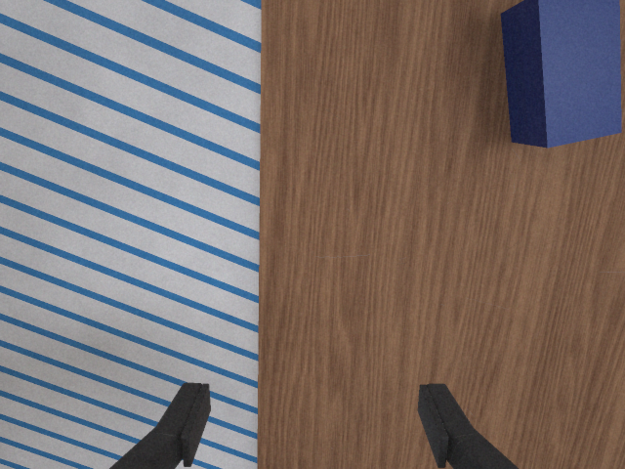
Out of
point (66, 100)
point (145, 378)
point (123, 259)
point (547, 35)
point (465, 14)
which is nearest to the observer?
point (547, 35)

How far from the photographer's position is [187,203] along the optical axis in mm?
241

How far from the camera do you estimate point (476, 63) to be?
21.3cm

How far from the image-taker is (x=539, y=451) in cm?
27.9

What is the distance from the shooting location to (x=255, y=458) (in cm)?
29.1

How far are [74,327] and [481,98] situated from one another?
27.7 centimetres

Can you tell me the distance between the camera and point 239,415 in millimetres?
281

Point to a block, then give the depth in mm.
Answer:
(562, 70), 178 mm

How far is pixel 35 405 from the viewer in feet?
0.932

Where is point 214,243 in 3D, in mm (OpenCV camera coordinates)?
(-58, 5, 248)

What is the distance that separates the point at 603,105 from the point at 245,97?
16.8cm

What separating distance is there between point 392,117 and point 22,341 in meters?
0.269

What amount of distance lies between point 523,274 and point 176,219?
0.674ft

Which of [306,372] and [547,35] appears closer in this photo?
[547,35]

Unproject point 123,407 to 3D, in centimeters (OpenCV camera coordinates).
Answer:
(-12.8, 11.7, 28.3)

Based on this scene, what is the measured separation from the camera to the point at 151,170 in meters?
0.237

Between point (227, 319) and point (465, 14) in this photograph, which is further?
point (227, 319)

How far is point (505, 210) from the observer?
0.234 m
